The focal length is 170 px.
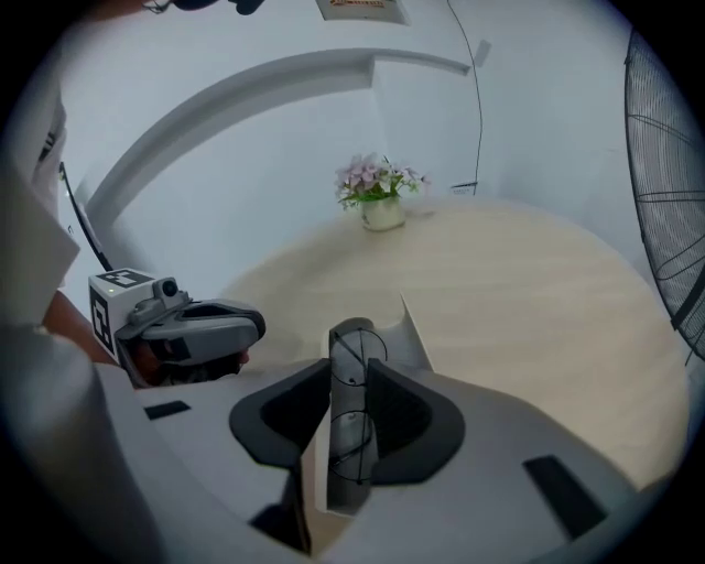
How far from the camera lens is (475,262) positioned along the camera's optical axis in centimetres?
23.6

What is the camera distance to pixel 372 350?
0.14 metres

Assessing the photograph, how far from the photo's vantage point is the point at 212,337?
0.11 meters

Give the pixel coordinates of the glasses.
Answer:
(353,356)

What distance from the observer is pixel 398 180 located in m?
0.32

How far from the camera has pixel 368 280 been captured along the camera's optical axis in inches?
10.73

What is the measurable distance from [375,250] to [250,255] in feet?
2.16

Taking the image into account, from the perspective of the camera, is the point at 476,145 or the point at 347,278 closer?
the point at 347,278

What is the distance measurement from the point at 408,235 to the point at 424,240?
49 millimetres

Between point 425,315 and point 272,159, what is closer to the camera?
point 425,315

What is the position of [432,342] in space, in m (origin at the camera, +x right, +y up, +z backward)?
(0.082, -0.068, -0.158)

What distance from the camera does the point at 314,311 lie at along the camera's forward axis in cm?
24.6

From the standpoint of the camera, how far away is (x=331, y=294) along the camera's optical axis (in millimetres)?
268

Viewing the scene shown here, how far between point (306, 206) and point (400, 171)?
0.59 meters

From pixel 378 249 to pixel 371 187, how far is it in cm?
14.3

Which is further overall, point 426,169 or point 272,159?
point 426,169

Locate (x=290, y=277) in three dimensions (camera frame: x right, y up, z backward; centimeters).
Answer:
(-13.9, 0.0, -35.1)

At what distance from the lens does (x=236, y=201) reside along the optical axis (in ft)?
2.04
